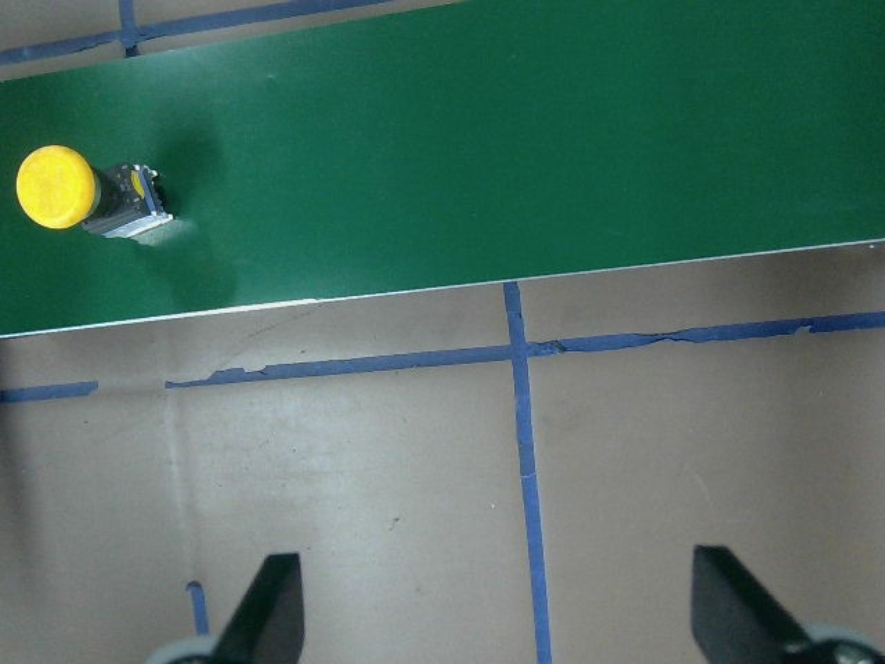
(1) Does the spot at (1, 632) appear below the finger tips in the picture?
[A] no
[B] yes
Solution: B
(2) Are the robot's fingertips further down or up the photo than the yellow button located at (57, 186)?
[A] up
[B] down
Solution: B
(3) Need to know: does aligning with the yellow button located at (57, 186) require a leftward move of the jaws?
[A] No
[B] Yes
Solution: B
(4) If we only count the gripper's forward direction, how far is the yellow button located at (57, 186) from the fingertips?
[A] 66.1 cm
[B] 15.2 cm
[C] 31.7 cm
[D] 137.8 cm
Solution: B
